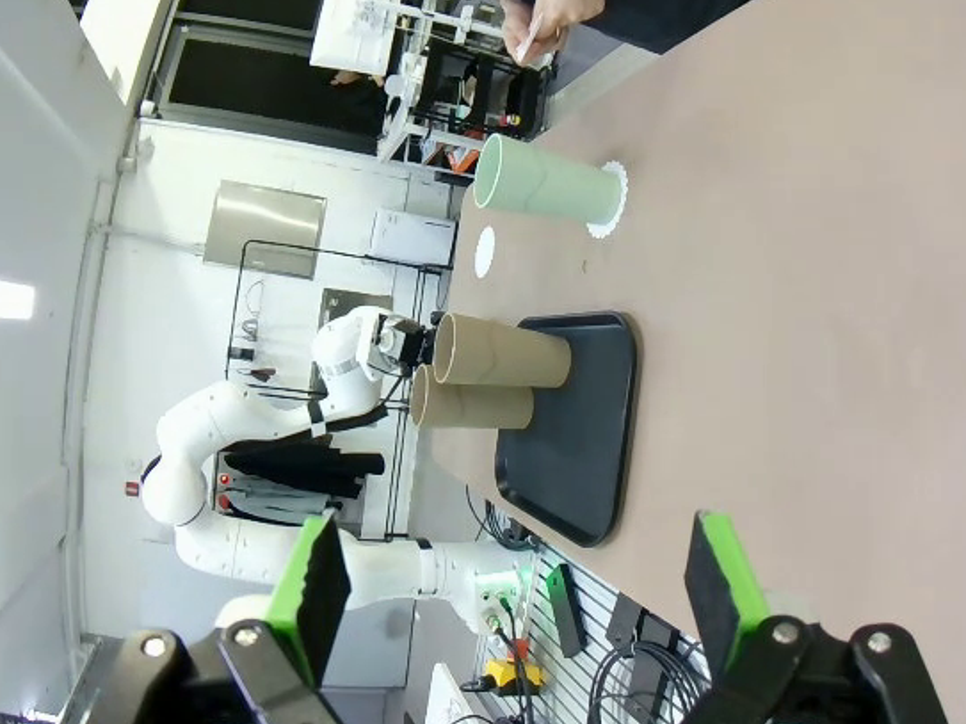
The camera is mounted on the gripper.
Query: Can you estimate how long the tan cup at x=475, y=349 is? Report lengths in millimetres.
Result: ~168mm
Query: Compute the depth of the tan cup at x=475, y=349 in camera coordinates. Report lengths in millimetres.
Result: ~740mm
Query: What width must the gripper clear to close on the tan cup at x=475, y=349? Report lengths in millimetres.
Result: ~73mm
